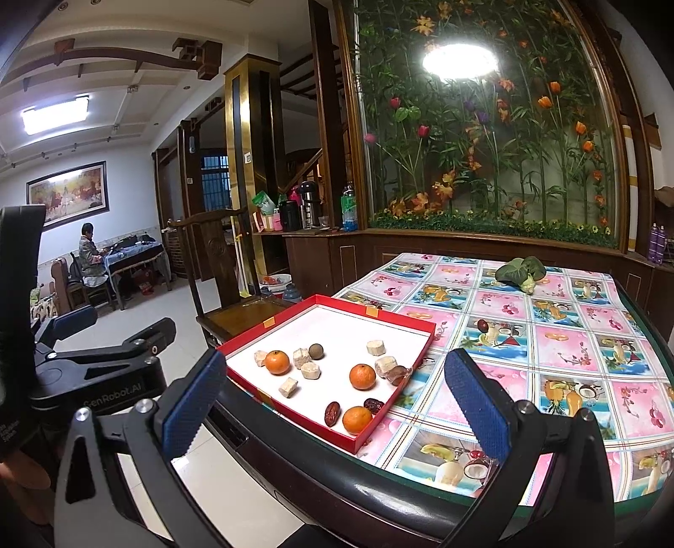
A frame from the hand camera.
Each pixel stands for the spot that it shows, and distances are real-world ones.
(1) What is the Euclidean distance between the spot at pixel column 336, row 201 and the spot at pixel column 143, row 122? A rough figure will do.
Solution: 4.0 m
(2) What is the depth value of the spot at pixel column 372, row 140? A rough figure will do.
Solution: 1.6 m
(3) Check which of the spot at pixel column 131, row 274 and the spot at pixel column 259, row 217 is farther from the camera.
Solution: The spot at pixel column 131, row 274
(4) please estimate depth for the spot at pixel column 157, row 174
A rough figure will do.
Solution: 3.8 m
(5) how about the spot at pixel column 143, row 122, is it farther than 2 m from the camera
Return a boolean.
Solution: True
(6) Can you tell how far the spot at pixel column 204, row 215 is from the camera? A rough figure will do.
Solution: 1.1 m
